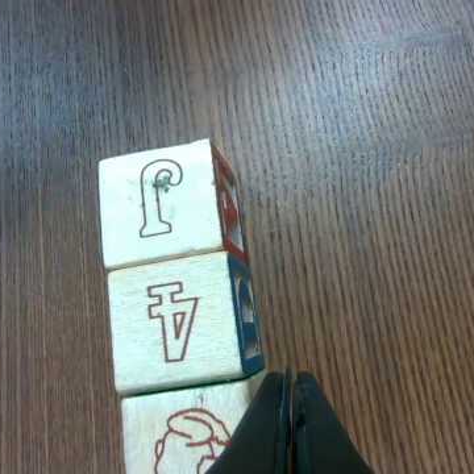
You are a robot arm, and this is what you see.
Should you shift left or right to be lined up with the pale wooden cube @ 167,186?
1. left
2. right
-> 1
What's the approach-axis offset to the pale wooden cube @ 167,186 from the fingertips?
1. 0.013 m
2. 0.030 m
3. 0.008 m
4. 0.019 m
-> 2
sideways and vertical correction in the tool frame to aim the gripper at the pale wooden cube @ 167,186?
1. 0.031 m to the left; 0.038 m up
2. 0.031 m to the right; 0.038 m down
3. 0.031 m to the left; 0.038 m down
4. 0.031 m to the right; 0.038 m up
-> 1
